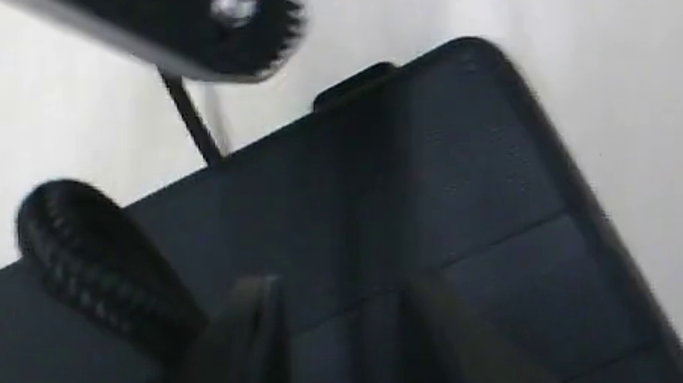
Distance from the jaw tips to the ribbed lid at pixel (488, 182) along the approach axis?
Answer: about 0.098 m
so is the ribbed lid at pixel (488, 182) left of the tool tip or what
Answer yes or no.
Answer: no
